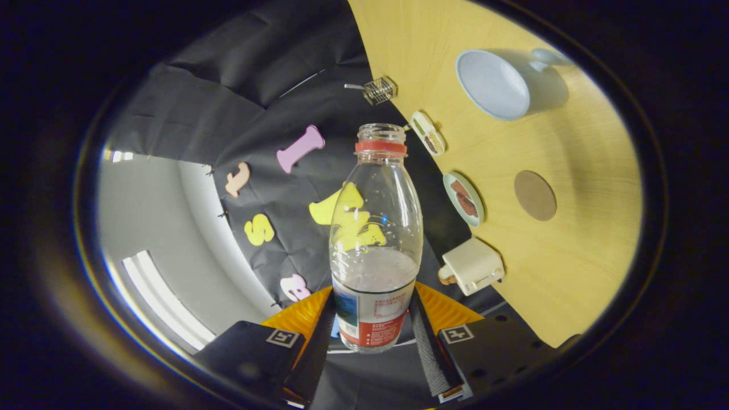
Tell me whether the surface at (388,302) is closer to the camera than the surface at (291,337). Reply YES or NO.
NO
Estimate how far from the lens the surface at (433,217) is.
~73.3 cm
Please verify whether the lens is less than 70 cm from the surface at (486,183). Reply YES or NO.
YES
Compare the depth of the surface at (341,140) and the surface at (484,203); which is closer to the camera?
the surface at (484,203)
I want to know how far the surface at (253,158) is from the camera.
~95.0 cm
